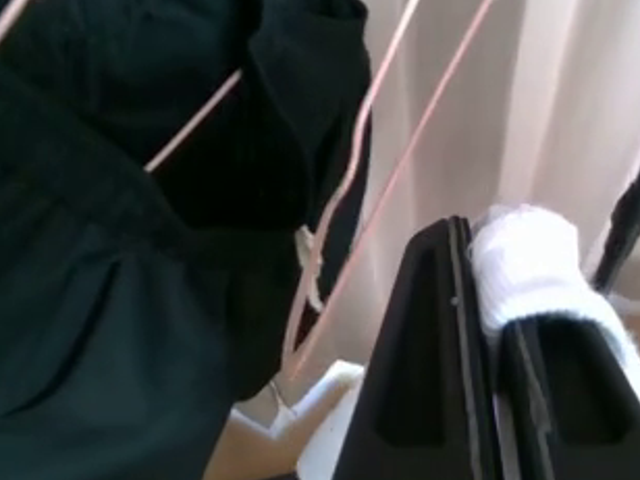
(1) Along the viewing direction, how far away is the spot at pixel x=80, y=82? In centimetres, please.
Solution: 41.4 cm.
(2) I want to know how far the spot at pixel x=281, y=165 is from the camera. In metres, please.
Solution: 0.496 m.
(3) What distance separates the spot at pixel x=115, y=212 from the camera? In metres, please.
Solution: 0.395 m.
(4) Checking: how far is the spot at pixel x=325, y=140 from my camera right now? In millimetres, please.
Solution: 601 mm.
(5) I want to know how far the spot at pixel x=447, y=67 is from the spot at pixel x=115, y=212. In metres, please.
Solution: 0.507 m.
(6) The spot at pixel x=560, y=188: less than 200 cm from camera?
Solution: Yes.
